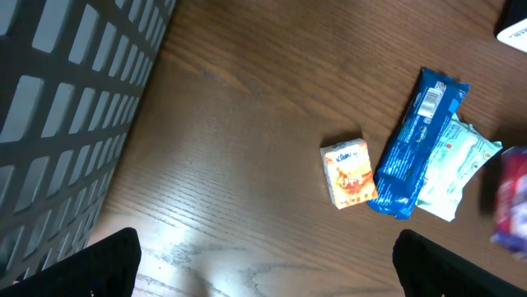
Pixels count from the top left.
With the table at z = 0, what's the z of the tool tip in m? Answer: 0.233
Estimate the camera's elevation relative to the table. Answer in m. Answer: 0.323
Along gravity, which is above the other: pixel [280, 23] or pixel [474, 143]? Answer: pixel [474, 143]
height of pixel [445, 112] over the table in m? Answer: 0.035
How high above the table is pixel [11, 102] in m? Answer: 0.210
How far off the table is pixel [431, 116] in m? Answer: 0.032
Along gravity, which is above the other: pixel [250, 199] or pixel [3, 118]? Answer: pixel [3, 118]
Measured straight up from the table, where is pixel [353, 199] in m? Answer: 0.029
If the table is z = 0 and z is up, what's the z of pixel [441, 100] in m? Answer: 0.033
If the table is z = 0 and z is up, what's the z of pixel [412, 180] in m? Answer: 0.031
